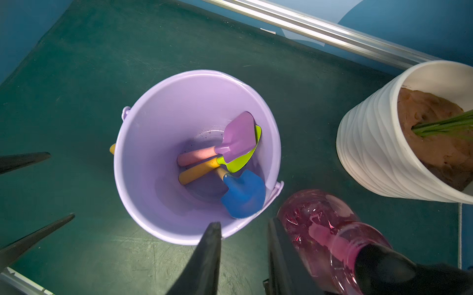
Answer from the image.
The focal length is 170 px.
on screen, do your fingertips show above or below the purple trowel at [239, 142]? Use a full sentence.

In the photo, the fingertips are below the purple trowel at [239, 142].

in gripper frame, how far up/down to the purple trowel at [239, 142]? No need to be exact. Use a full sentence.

In the end effector's frame, the vertical correction needed to align with the purple trowel at [239, 142] is 4 cm down.

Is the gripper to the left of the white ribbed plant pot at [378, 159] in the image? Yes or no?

yes

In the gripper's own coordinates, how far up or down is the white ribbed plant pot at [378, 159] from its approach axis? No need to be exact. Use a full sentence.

The TCP, moving up or down in the tool frame to center on the white ribbed plant pot at [378, 159], needs to go 6 cm down.

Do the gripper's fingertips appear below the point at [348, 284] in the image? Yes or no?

No.

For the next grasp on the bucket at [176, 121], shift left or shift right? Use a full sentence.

The bucket at [176, 121] lies to the gripper's left.

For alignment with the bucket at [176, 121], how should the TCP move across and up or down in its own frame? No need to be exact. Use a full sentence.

The alignment correction needed for the bucket at [176, 121] in the tool frame is 11 cm left and 2 cm down.

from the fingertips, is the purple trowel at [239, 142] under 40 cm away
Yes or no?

yes

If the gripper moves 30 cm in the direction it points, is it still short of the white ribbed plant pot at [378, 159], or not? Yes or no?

no

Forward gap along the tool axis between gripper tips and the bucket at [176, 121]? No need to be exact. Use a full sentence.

In the gripper's forward direction, the gap from the tips to the bucket at [176, 121] measures 22 cm.

